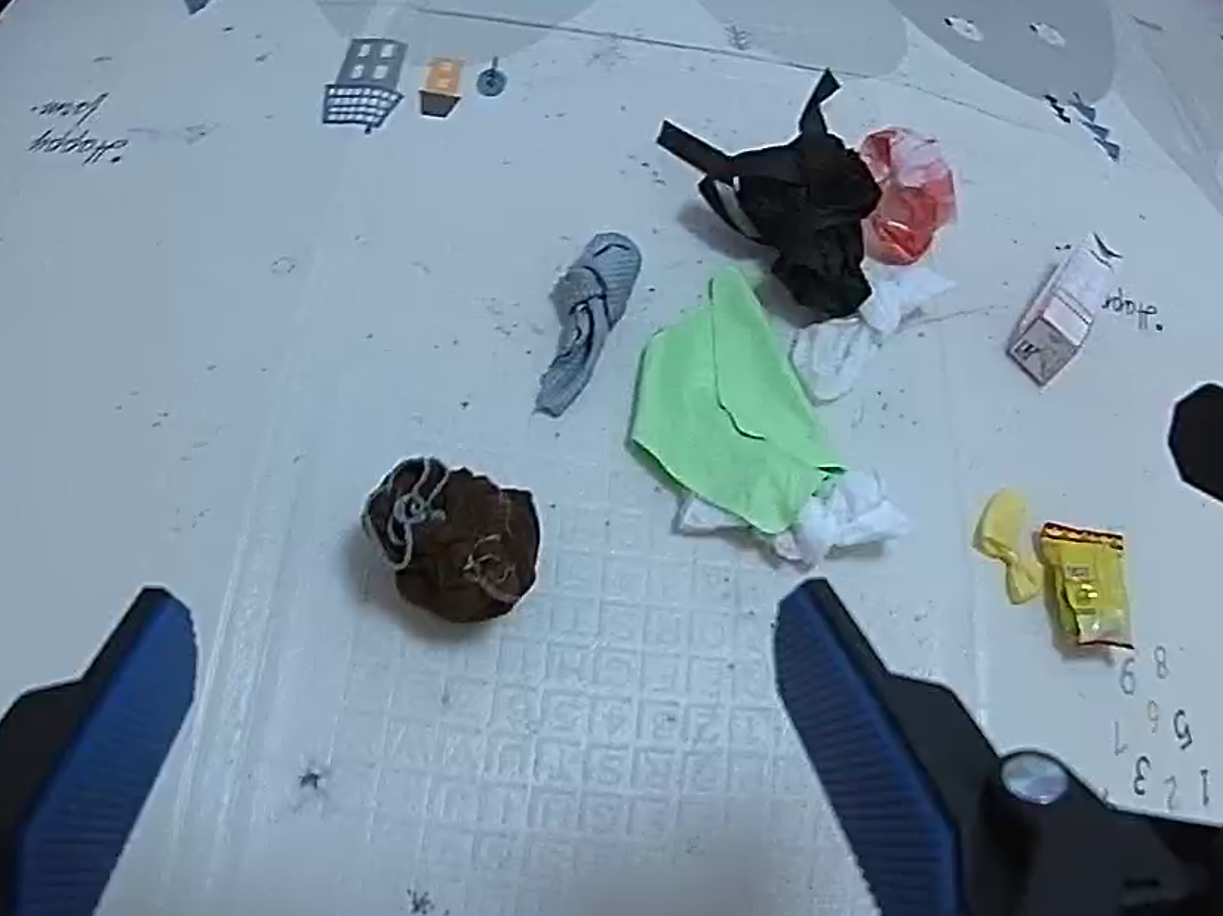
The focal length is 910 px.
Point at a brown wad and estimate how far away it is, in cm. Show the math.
Location: (452, 540)
Edge pixels: (423, 611), (477, 473)
Size in the image = sqrt((477 - 423)**2 + (611 - 473)**2) = 148 px
True size ~ 6.8 cm
Distance = focal length * true size / size in the image = 910 * 6.8 / 148 = 41.8 cm
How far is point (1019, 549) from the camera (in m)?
0.468
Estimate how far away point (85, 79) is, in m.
0.631
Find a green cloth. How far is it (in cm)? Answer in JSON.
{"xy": [724, 399], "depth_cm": 50.3}
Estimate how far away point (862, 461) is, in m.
0.496
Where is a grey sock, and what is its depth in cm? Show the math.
Location: (590, 314)
Edge pixels: (534, 407), (623, 234)
Size in the image = sqrt((623 - 534)**2 + (407 - 234)**2) = 195 px
True size ~ 11.6 cm
Distance = focal length * true size / size in the image = 910 * 11.6 / 195 = 54.1 cm
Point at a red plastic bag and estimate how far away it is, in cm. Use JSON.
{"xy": [912, 188], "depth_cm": 54.2}
